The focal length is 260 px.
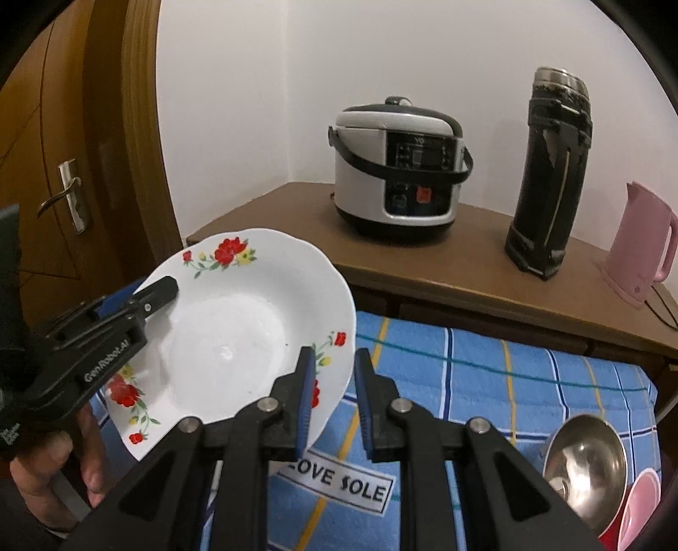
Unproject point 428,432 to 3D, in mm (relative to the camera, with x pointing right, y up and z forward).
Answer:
(28, -41, 62)

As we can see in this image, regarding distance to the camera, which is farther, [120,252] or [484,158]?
[484,158]

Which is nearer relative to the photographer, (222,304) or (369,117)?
(222,304)

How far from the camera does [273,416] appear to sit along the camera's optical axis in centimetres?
7.2

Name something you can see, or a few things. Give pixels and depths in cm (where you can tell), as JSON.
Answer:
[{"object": "blue checked tablecloth", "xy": [509, 382], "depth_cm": 22.1}, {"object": "pink kettle", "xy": [640, 245]}, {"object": "rice cooker", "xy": [398, 169], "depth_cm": 29.4}, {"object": "black thermos", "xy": [551, 177]}, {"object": "steel bowl", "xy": [589, 458]}, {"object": "plate", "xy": [233, 339], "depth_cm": 16.3}]

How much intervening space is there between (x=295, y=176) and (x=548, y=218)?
2.062 feet

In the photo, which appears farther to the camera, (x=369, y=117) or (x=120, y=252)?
(x=120, y=252)

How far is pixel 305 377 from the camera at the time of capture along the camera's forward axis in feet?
0.310

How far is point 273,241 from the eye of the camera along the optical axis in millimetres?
181

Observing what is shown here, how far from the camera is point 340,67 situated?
46.9 centimetres

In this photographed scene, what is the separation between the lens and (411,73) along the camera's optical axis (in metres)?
0.429

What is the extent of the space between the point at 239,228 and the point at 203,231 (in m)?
0.071

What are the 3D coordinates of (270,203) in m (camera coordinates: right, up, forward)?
(-0.132, 0.189, 0.534)

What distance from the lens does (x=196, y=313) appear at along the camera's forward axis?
172 mm

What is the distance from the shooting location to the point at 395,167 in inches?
11.66

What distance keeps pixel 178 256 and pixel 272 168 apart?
0.509 metres

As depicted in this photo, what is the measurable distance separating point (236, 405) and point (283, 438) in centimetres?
8.9

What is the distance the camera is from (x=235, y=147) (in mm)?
459
